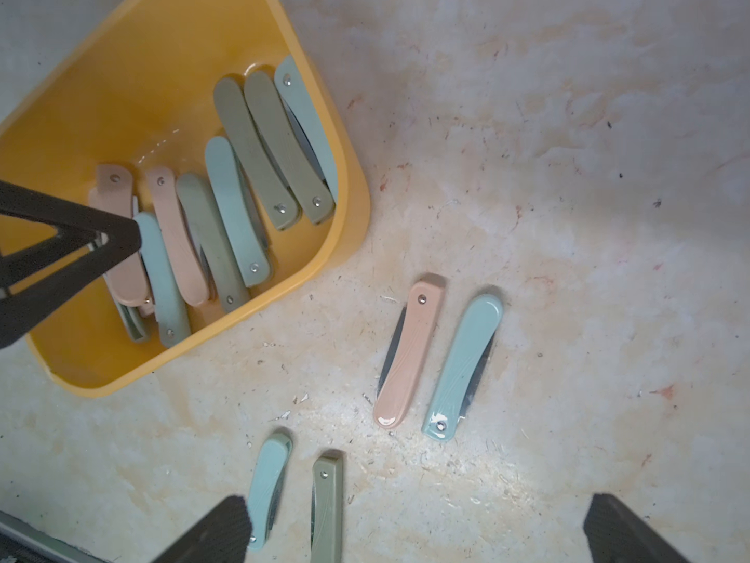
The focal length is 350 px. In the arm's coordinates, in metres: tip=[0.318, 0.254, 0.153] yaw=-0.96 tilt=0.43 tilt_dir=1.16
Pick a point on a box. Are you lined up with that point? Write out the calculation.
Box: at (106, 80)
Going straight down, the gripper lands at: (471, 365)
Gap right in the image ≈ -0.212 m
Gap up in the image ≈ 0.159 m
Image right, in the arm's axes = (cos(yaw), sin(yaw)) = (cos(-0.96), sin(-0.96)) = (0.574, -0.819)
Image up, in the arm's axes = (-sin(yaw), cos(yaw)) = (0.819, 0.574)
Move = gap right × image right + gap up × image up = -0.212 × (0.574, -0.819) + 0.159 × (0.819, 0.574) = (0.009, 0.265) m
Goal = tip + move = (0.318, 0.254) + (0.009, 0.265) = (0.327, 0.519) m
Distance to move = √(0.009² + 0.265²) = 0.265 m
Lined up (within 0.02 m)? 0.265 ≥ 0.02, so no
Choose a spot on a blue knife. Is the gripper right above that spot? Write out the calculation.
Blue knife: at (461, 367)
Going straight down, the gripper lands at: (471, 365)
Gap right in the image ≈ -0.007 m
Gap up in the image ≈ -0.001 m
Image right, in the arm's axes = (cos(yaw), sin(yaw)) = (cos(-0.96), sin(-0.96)) = (0.574, -0.819)
Image up, in the arm's axes = (-sin(yaw), cos(yaw)) = (0.819, 0.574)
Move = gap right × image right + gap up × image up = -0.007 × (0.574, -0.819) + (-0.001) × (0.819, 0.574) = (-0.005, 0.005) m
Goal = tip + move = (0.318, 0.254) + (-0.005, 0.005) = (0.313, 0.259) m
Distance to move = √((-0.005)² + 0.005²) = 0.007 m
Lined up (within 0.02 m)? 0.007 < 0.02, so yes
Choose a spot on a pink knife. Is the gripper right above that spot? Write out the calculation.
Pink knife: at (406, 351)
Going straight down, the gripper lands at: (471, 365)
Gap right in the image ≈ -0.043 m
Gap up in the image ≈ 0.006 m
Image right, in the arm's axes = (cos(yaw), sin(yaw)) = (cos(-0.96), sin(-0.96)) = (0.574, -0.819)
Image up, in the arm's axes = (-sin(yaw), cos(yaw)) = (0.819, 0.574)
Move = gap right × image right + gap up × image up = -0.043 × (0.574, -0.819) + 0.006 × (0.819, 0.574) = (-0.020, 0.039) m
Goal = tip + move = (0.318, 0.254) + (-0.020, 0.039) = (0.298, 0.293) m
Distance to move = √((-0.020)² + 0.039²) = 0.044 m
Lined up (within 0.02 m)? 0.044 ≥ 0.02, so no
